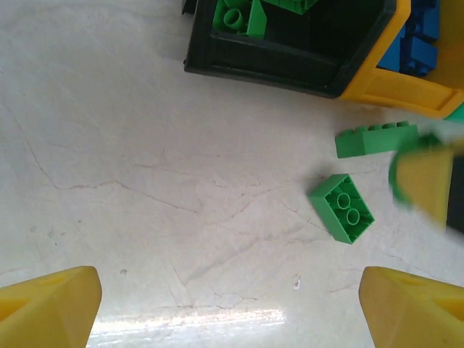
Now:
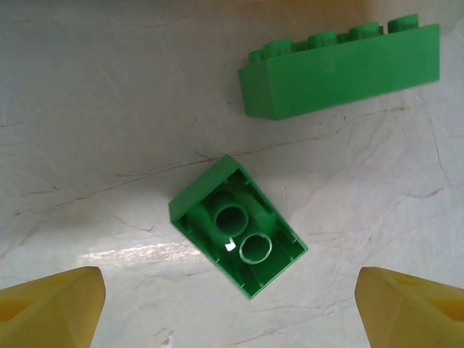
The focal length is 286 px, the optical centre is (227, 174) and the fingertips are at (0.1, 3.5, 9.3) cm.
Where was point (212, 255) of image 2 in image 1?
[337, 216]
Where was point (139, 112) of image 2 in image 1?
[296, 152]
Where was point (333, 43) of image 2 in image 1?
[381, 128]
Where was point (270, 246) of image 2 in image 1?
[358, 216]
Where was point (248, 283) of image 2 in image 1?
[349, 235]
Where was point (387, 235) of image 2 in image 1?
[402, 230]
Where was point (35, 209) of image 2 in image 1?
[249, 193]
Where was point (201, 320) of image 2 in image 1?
[314, 271]
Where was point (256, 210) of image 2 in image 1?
[353, 196]
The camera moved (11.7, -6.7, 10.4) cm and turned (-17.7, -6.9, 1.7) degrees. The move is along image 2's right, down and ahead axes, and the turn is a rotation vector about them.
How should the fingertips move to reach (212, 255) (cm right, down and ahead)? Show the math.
In image 1: (337, 216)
Lens distortion: small
With the camera's turn undone = (337, 216) rotated by (17.7, 6.9, -1.7) degrees = (379, 123)
Parallax in x = 379 − 212 = 167 px
Pixels from centre = 379 − 227 = 152 px
Depth = (focal length × move right − pixels from centre × move ahead) ÷ parallax = (286 × 11.7 − 152 × 10.4) ÷ 167 = (3346.2 − 1580.8) ÷ 167 = 1765.4 ÷ 167 = 10.6 cm
Right of the camera = (x − centre x) × depth ÷ focal length = (212 − 227) × 10.6 ÷ 286 = -0.6 cm
Down from the camera = (y − centre y) × depth ÷ focal length = (255 − 174) × 10.6 ÷ 286 = 3.0 cm
Offset = (right, down, depth) − fingertips = (-0.6, 3.0, 10.6) − (0.1, 3.5, 9.3) = (-0.7, -0.5, 1.3) cm
Between the fingers? maybe
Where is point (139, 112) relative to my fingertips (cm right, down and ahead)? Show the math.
In image 1: (296, 152)
Lens distortion: small
With the camera's turn undone = (296, 152) rotated by (17.7, 6.9, -1.7) degrees = (339, 52)
Parallax in x = 339 − 139 = 200 px
Pixels from centre = 339 − 227 = 112 px
Depth = (focal length × move right − pixels from centre × move ahead) ÷ parallax = (286 × 11.7 − 112 × 10.4) ÷ 200 = (3346.2 − 1164.8) ÷ 200 = 2181.4 ÷ 200 = 10.9 cm
Right of the camera = (x − centre x) × depth ÷ focal length = (139 − 227) × 10.9 ÷ 286 = -3.4 cm
Down from the camera = (y − centre y) × depth ÷ focal length = (112 − 174) × 10.9 ÷ 286 = -2.4 cm
Offset = (right, down, depth) − fingertips = (-3.4, -2.4, 10.9) − (0.1, 3.5, 9.3) = (-3.5, -5.9, 1.6) cm
Between the fingers? no
